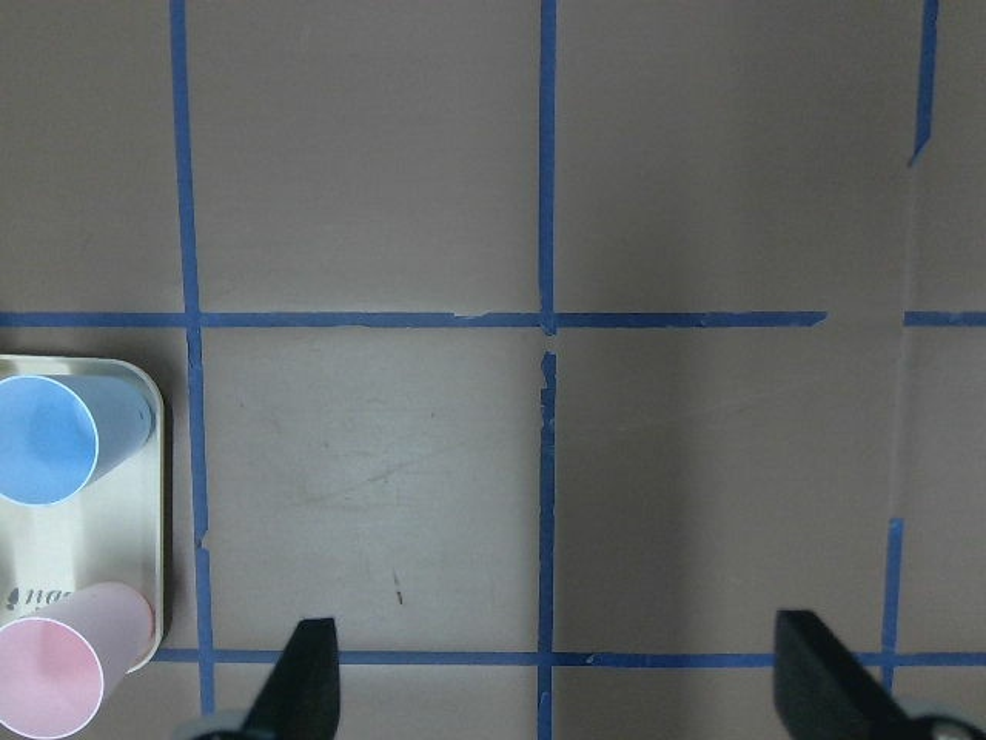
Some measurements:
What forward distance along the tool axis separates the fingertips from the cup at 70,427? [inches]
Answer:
12.0 in
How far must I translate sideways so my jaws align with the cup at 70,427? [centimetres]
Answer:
29.5 cm to the left
